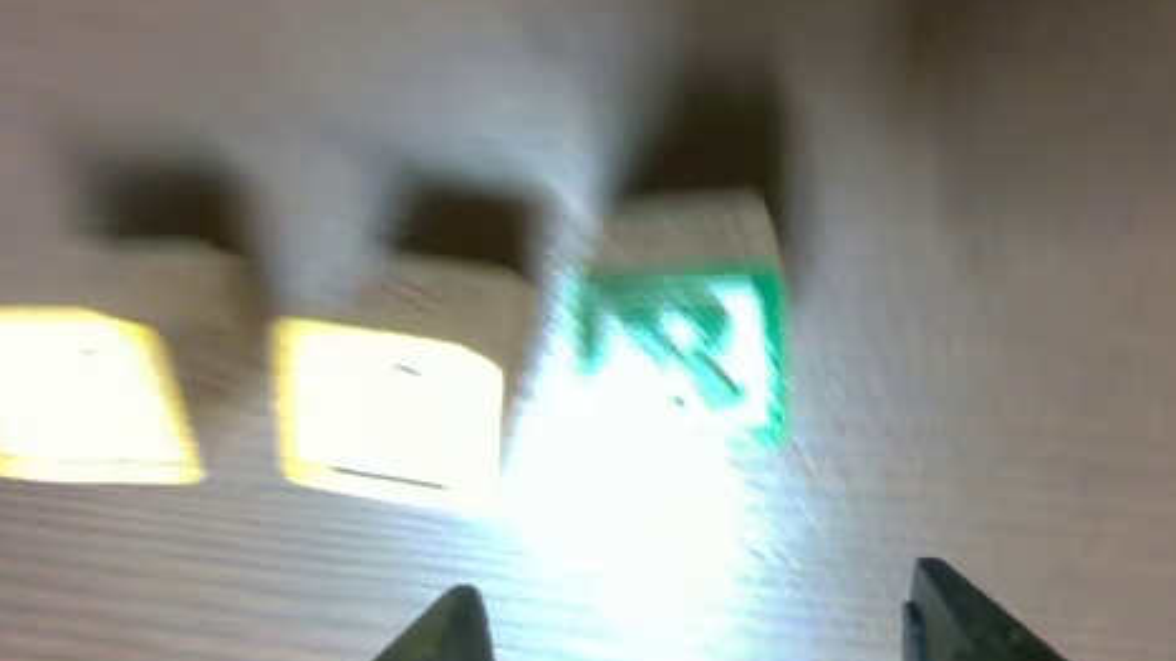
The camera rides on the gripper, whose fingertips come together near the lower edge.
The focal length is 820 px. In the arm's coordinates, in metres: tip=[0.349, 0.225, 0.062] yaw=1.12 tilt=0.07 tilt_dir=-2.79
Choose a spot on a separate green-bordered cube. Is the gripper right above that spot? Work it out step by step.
Separate green-bordered cube: at (680, 329)
Spot straight below the gripper: (693, 393)
Gap right in the picture ≈ -0.001 m
Gap up in the picture ≈ 0.025 m
Picture right, in the arm's axes = (cos(yaw), sin(yaw)) = (cos(1.12), sin(1.12)) = (0.436, 0.900)
Picture up, in the arm's axes = (-sin(yaw), cos(yaw)) = (-0.900, 0.436)
Move = gap right * picture right + gap up * picture up = -0.001 * (0.436, 0.900) + 0.025 * (-0.900, 0.436) = (-0.023, 0.010) m
Target = tip + move = (0.349, 0.225) + (-0.023, 0.010) = (0.326, 0.235) m
Distance to move = sqrt((-0.023)^2 + 0.010^2) = 0.025 m
Lined up (within 0.02 m)? 0.025 >= 0.02, so no
